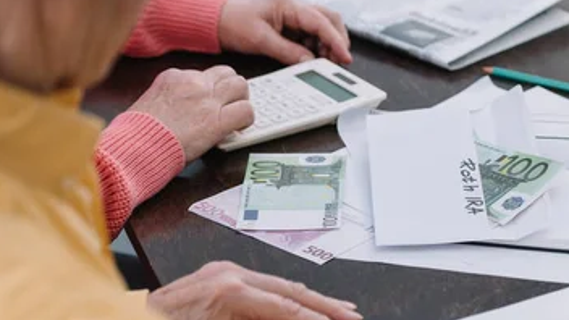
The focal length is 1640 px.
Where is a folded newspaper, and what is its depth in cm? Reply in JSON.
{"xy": [422, 2], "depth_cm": 146.3}
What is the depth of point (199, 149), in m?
1.220
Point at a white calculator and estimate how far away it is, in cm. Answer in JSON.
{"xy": [301, 101], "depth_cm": 129.0}
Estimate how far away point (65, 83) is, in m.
0.878
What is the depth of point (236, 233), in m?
1.146
